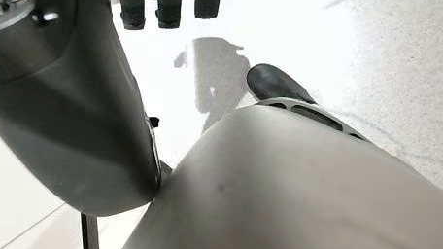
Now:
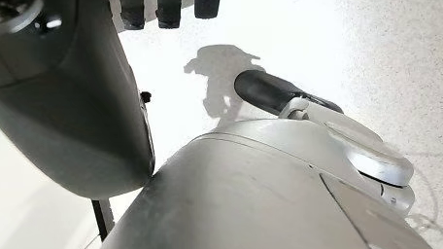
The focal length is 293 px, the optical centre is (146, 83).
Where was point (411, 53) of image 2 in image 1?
[431, 86]
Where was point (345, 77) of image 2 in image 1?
[359, 95]
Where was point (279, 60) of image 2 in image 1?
[298, 64]
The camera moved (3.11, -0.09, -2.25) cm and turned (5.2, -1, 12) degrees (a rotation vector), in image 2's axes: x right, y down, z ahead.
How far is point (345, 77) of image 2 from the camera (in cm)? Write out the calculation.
Match in image 1: (359, 95)
Lens distortion: small
Without the rotation = (359, 95) rotated by (-5.2, 1, -12) degrees = (368, 76)
Shift in x = 368 - 345 = 23 px
Pixels from centre = 368 - 146 = 222 px
Depth = (focal length × move right - pixels from centre × move ahead) / shift = (293 × 3.11 - 222 × (-2.25)) / 23 = (911.23 - (-499.5)) / 23 = 1410.73 / 23 = 61.3 cm
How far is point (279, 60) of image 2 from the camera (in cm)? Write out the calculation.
Match in image 1: (298, 64)
Lens distortion: small
Without the rotation = (298, 64) rotated by (-5.2, 1, -12) degrees = (299, 59)
Shift in x = 299 - 279 = 20 px
Pixels from centre = 299 - 146 = 153 px
Depth = (focal length × move right - pixels from centre × move ahead) / shift = (293 × 3.11 - 153 × (-2.25)) / 20 = (911.23 - (-344.25)) / 20 = 1255.48 / 20 = 62.8 cm
